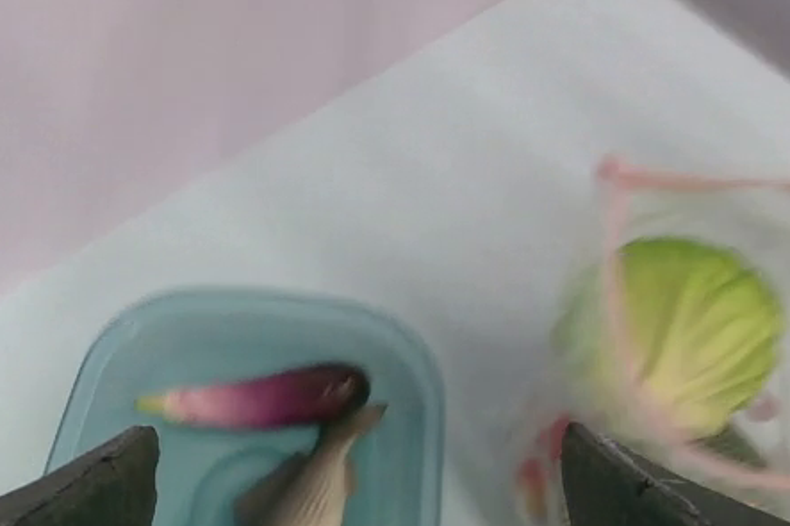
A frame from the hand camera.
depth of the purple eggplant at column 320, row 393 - 49.2 cm.
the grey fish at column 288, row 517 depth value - 44.6 cm.
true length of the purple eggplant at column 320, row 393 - 14.9 cm.
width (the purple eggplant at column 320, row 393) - 3.7 cm.
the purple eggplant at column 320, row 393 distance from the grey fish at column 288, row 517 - 9.2 cm.
